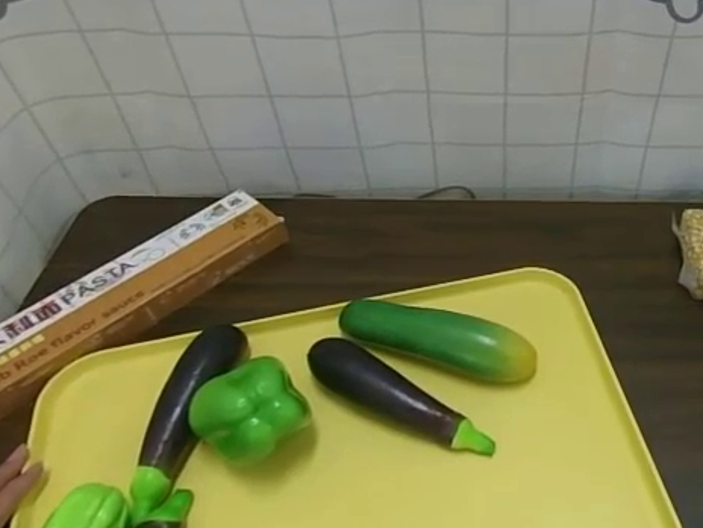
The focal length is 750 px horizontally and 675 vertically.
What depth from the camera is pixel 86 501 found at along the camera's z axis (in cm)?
56.7

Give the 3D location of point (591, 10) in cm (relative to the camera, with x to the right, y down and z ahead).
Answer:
(18.7, -22.3, 56.1)

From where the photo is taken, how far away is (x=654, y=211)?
738 millimetres

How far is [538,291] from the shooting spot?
2.123ft

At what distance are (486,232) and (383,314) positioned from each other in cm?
15.5

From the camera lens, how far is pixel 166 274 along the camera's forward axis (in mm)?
709

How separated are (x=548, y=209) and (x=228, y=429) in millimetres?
392

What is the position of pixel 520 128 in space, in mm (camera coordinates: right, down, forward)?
(157, -141, 692)

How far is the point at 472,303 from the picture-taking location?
0.642 metres

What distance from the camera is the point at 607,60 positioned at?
1.987ft

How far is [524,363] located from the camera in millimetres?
594

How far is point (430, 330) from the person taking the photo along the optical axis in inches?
24.74

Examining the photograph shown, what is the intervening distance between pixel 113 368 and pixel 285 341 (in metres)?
0.133

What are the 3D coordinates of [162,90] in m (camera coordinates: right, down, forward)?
(-0.161, -0.171, 0.714)

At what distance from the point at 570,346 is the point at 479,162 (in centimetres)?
24.2

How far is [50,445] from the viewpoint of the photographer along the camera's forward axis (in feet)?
2.140
